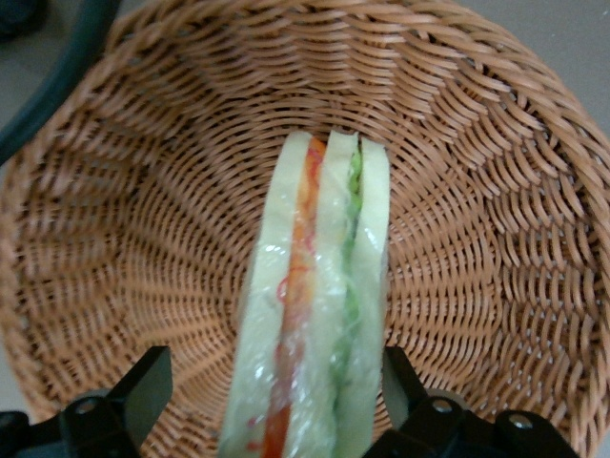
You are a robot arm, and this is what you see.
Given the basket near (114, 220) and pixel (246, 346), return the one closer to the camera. pixel (246, 346)
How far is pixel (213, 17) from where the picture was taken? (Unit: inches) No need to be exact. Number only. 6
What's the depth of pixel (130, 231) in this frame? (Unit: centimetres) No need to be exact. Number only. 21
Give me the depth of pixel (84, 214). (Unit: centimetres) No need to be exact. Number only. 19
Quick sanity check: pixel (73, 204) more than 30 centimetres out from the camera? Nope.
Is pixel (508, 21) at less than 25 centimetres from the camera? Yep.
